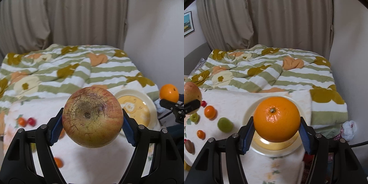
camera-to-cracked reddish-yellow apple at <92, 117> distance - 83 mm
the spot at <124, 73> depth value - 733 mm
the spot at <74, 30> camera depth - 1016 mm
distance from camera to the spot at <62, 21> - 845 mm
the spot at <54, 94> observed depth - 552 mm
camera-to-spot at <151, 118> distance - 270 mm
